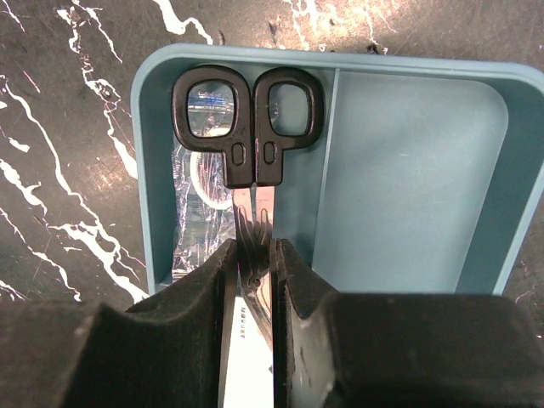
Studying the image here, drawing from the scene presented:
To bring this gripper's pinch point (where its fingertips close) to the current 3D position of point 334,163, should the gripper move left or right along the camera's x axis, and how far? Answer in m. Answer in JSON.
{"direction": "right", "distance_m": 0.036}

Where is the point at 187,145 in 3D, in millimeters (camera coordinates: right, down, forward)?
(-33, -24, 128)

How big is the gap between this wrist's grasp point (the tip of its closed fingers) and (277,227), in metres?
0.023

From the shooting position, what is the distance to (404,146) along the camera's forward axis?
14.6 cm

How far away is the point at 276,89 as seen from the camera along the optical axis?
0.141 m

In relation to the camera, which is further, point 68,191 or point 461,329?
point 68,191

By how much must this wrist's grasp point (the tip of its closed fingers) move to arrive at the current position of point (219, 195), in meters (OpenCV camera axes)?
(-0.016, -0.022, 0.001)

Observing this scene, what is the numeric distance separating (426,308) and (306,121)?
12.1cm

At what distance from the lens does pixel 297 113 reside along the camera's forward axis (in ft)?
0.474

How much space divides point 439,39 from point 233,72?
8.2 cm

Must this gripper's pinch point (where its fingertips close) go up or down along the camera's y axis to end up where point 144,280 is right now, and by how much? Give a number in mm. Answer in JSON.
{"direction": "down", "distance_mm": 27}

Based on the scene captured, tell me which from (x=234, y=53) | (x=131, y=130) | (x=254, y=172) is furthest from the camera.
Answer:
(x=131, y=130)

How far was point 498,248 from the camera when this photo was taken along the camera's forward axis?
136 mm

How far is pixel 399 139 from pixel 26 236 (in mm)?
215

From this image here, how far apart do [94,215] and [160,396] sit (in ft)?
0.540

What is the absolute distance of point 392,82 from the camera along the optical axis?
137 millimetres

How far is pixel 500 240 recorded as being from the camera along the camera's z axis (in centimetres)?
13.6

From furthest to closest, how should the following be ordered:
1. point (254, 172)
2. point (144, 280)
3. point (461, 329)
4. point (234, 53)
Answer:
point (144, 280) > point (254, 172) > point (234, 53) > point (461, 329)

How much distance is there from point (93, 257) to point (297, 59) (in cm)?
16.3

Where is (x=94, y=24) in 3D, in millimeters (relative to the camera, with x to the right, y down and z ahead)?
(-79, -82, 147)

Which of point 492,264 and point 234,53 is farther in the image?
point 492,264

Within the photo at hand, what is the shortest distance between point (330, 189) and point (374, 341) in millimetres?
130

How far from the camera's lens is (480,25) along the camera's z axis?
4.98 inches

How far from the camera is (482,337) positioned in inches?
1.25

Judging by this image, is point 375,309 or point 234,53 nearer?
point 375,309

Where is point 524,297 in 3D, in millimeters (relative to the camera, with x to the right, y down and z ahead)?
(126, 45, 165)

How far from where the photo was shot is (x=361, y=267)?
0.561ft
